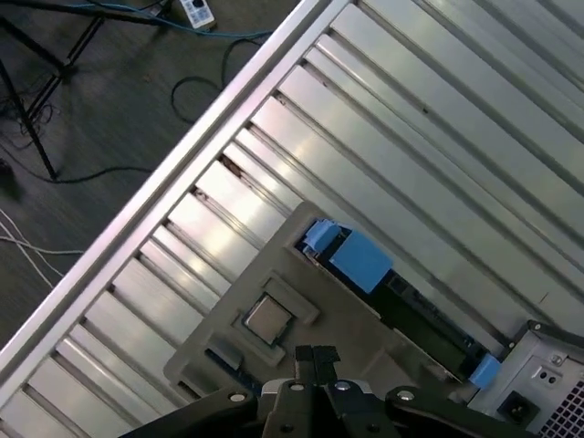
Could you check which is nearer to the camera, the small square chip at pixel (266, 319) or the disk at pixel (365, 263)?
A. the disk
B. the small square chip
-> A. the disk
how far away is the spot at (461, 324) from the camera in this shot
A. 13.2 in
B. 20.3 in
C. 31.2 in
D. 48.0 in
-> A. 13.2 in
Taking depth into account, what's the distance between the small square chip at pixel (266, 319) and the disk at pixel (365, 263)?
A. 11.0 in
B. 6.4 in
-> B. 6.4 in
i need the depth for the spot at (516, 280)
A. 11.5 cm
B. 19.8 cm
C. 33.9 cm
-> C. 33.9 cm
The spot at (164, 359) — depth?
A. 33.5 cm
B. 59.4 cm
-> A. 33.5 cm
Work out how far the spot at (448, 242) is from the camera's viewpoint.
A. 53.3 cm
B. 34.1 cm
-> B. 34.1 cm
